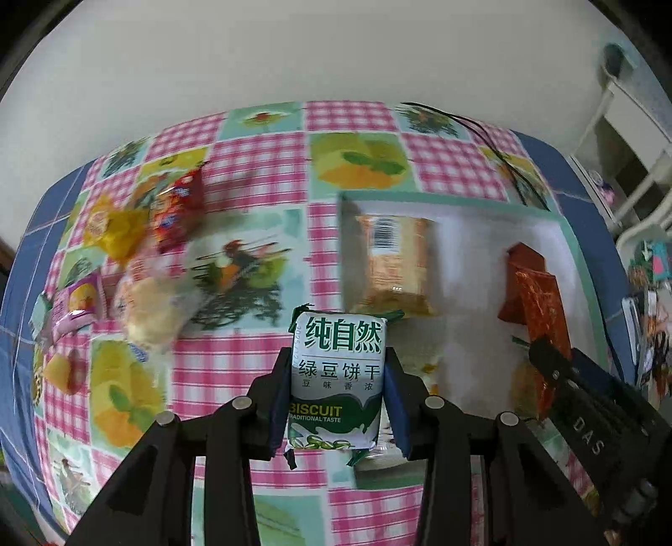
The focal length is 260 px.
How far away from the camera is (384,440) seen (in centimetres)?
14.7

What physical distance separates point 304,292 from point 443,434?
164 millimetres

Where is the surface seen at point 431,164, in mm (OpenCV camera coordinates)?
(118, -151, 271)

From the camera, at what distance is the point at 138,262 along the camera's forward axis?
0.163 meters

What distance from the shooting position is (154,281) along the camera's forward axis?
156 millimetres

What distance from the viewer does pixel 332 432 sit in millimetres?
97

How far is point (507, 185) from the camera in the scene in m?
0.270

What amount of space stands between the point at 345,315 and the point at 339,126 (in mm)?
289

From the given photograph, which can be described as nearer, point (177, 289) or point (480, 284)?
point (177, 289)

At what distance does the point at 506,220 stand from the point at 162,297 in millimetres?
341

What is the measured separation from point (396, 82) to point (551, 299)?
1.228 feet

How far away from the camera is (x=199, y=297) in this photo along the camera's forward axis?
0.664 feet

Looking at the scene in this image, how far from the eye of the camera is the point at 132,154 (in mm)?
281

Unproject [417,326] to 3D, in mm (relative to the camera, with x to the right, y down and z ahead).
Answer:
(66, 30, 198)

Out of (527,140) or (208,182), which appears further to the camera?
(527,140)

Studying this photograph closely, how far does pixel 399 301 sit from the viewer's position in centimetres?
16.9

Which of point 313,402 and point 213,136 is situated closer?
point 313,402

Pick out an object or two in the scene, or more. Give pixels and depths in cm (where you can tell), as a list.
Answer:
- small yellow sweet [59,370]
- clear-wrapped cake [155,303]
- tray [445,195]: 21.9 cm
- red bag [176,210]: 18.2 cm
- yellow bag [113,227]
- pink packet [75,307]
